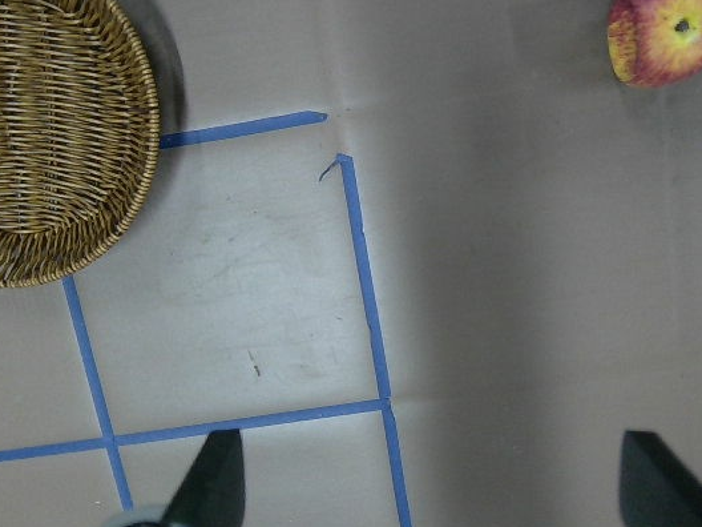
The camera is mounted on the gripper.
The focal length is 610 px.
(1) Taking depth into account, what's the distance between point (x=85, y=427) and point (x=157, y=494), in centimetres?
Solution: 8.3 centimetres
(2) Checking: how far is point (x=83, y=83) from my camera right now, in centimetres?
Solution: 45.7 centimetres
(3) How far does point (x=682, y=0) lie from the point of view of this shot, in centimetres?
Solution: 37.2 centimetres
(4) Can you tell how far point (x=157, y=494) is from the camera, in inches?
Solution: 21.2 inches
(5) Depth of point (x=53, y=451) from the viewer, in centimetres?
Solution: 53.4 centimetres
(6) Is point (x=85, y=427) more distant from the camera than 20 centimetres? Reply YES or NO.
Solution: YES
